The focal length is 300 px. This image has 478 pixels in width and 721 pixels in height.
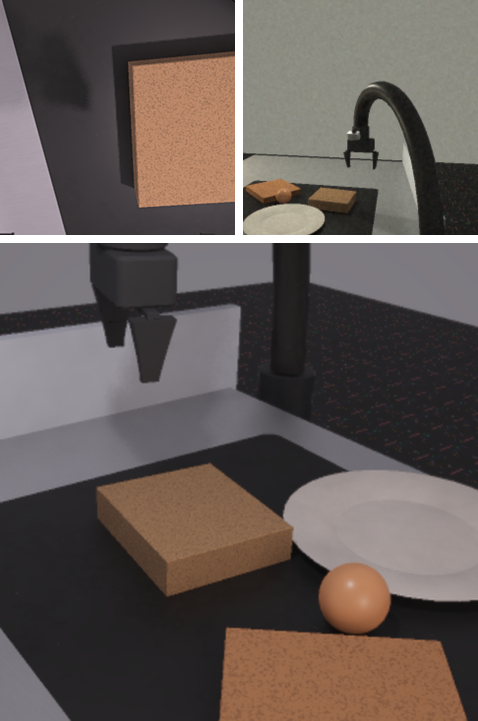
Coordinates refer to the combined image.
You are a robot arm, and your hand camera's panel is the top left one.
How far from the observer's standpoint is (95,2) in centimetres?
25.7

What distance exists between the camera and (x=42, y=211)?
0.310 m

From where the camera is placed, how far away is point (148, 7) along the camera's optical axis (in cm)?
26.1

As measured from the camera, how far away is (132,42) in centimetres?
26.8

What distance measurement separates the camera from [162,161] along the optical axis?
0.262 metres

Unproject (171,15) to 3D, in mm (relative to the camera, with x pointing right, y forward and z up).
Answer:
(44, 264, 86)

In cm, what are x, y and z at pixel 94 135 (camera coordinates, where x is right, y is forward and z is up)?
(-2.3, 28.9, -1.8)

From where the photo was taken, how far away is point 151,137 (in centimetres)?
25.5

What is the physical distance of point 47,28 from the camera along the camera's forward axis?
259 mm

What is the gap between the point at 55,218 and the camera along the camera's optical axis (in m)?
0.313

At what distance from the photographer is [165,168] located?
264 millimetres
